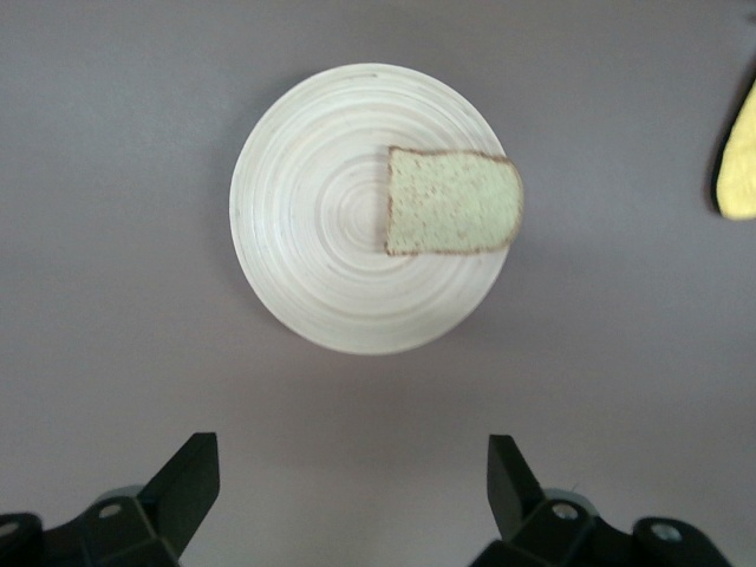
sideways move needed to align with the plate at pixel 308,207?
left: 6.9 centimeters

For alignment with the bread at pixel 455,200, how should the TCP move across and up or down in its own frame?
right: 8.8 centimeters, then up: 12.7 centimeters

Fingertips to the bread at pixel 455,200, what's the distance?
36.9 centimeters

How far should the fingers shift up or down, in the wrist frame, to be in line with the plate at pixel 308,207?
up: 12.0 centimeters

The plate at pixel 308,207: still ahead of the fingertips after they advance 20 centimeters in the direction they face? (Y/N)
Y

